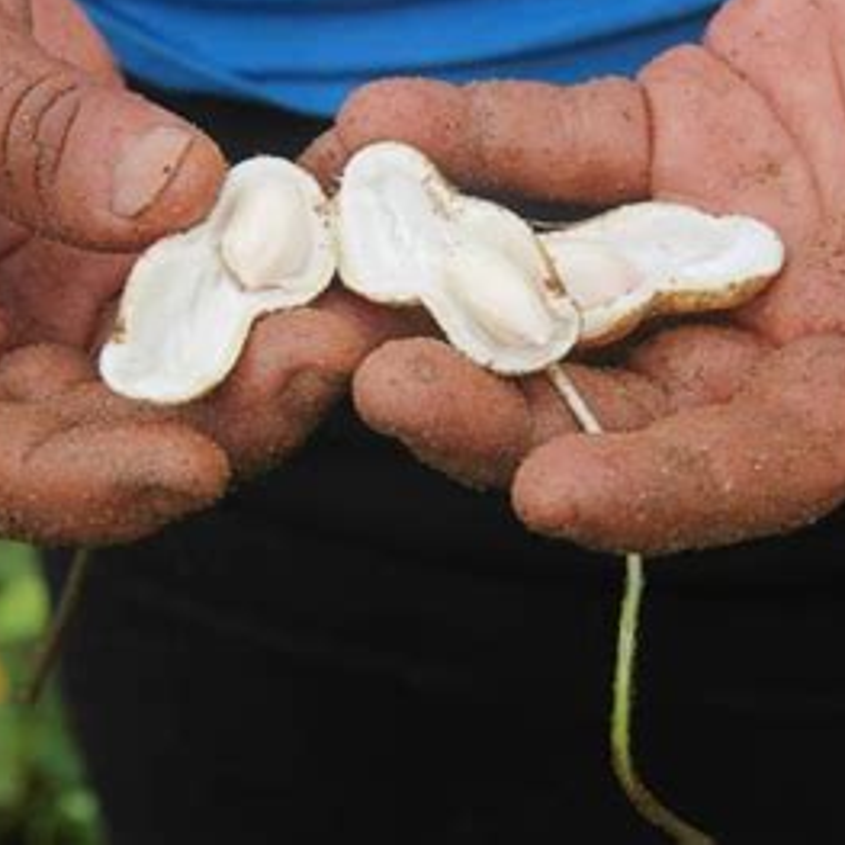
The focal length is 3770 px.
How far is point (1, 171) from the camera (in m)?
0.464
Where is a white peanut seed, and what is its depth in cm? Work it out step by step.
Location: (496, 297)
Edge pixels: (451, 255), (544, 342)
Span in the image = sqrt((544 - 451)^2 + (342 - 255)^2) = 127 px
True span ≈ 1.6 cm
Depth = focal length * true span / span in the image = 3770 * 1.6 / 127 = 47.5 cm
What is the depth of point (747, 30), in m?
0.494
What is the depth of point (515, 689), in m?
0.524
